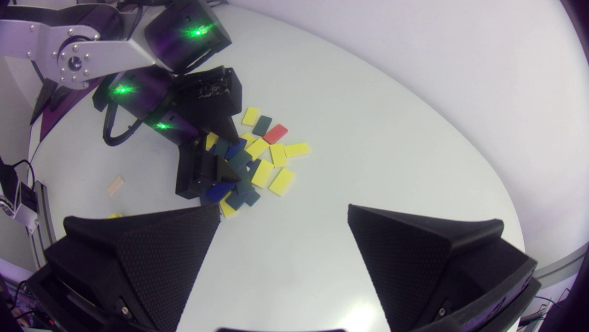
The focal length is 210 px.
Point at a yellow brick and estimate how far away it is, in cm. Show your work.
Pixel: (285, 176)
Edges: (274, 192), (289, 170)
Apparent span = √((289 − 274)² + (192 − 170)²) = 27 px
Physical span ≈ 4.1 cm
Depth = focal length × physical span ÷ apparent span = 210 × 4.1 ÷ 27 = 31.9 cm
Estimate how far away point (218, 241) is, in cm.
25.9
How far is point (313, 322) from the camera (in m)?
0.210
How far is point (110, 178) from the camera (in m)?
0.282
